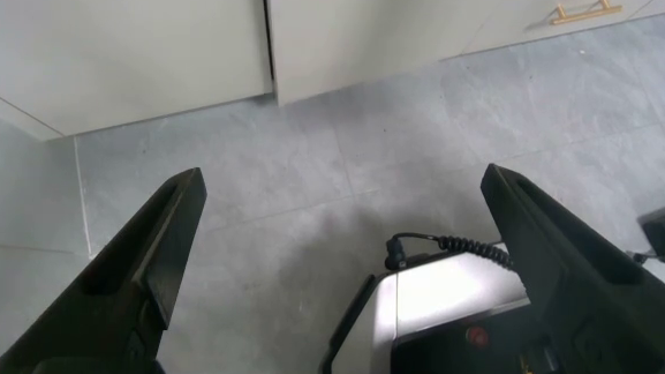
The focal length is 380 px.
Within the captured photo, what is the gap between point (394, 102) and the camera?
90.2cm

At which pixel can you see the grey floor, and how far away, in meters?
(296, 191), 0.837 meters

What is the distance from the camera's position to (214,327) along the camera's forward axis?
757 millimetres

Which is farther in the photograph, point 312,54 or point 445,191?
point 445,191

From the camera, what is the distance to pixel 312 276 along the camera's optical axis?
2.633ft

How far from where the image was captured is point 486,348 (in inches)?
21.36

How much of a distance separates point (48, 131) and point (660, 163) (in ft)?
4.41

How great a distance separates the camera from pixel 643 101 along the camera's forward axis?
3.244 ft

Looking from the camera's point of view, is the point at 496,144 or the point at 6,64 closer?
the point at 6,64

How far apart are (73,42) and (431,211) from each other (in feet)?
2.36

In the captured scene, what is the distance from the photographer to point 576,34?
100.4 centimetres

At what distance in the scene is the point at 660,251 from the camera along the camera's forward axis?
893 mm

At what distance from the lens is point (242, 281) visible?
0.78m

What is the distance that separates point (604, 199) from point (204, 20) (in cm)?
95.7

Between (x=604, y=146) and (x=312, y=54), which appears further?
(x=604, y=146)

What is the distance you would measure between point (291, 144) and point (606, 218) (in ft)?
2.52

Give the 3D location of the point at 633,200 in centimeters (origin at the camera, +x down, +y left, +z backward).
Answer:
(3.2, -72.3, -93.0)

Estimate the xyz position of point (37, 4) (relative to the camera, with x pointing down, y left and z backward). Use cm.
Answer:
(-19.9, 32.2, -39.9)
